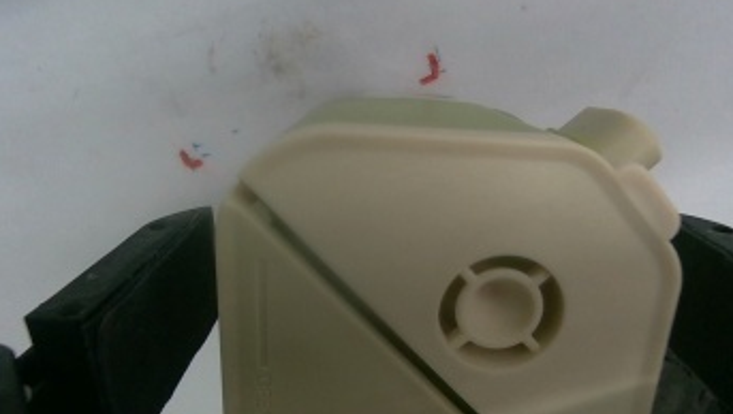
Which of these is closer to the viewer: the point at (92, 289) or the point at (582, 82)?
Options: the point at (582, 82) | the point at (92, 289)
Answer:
the point at (92, 289)
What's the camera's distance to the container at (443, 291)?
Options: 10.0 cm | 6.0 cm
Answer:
6.0 cm
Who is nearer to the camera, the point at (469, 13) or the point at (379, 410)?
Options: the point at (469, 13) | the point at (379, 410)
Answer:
the point at (379, 410)
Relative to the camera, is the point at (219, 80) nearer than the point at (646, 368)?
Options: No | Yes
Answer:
No
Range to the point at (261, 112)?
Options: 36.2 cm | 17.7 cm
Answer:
17.7 cm
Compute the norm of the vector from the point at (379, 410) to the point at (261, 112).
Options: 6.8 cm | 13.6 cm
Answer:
13.6 cm
